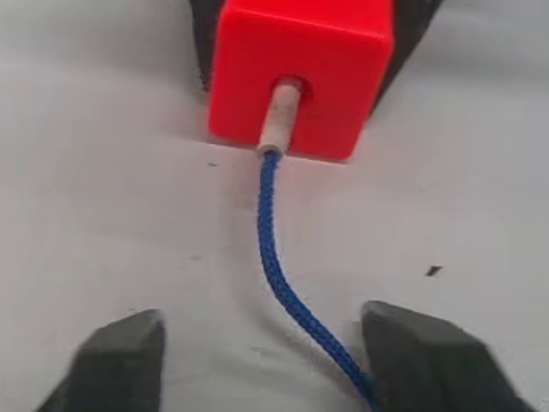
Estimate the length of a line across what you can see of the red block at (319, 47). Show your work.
Real span: about 2.8 cm
Edge pixels: (217, 29), (387, 60)
Span in pixels = sqrt((387 - 217)^2 + (60 - 29)^2) = 173 px
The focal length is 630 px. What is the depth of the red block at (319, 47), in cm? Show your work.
Distance = focal length * real span / span in pixels = 630 * 2.8 / 173 = 10.2 cm
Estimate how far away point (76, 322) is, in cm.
10.1
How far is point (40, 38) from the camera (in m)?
0.14
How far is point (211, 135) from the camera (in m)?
0.12
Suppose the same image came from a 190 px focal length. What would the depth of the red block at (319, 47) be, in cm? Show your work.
Distance = focal length * real span / span in pixels = 190 * 2.8 / 173 = 3.1 cm
